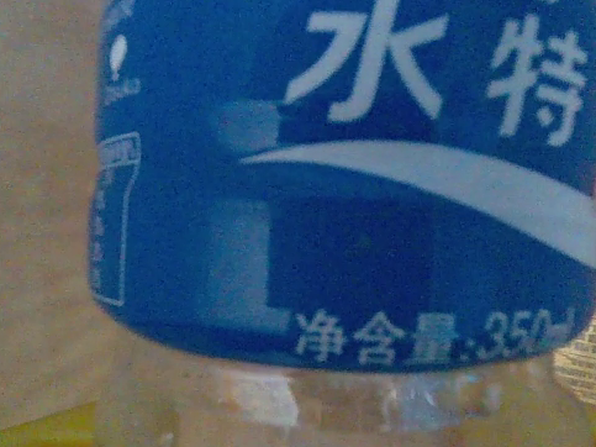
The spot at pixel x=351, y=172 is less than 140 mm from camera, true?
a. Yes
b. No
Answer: a.
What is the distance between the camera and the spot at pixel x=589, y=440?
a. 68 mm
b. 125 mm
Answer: a.
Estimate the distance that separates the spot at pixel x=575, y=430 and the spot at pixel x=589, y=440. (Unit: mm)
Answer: 2 mm.
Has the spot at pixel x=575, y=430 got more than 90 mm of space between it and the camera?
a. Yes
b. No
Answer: b.
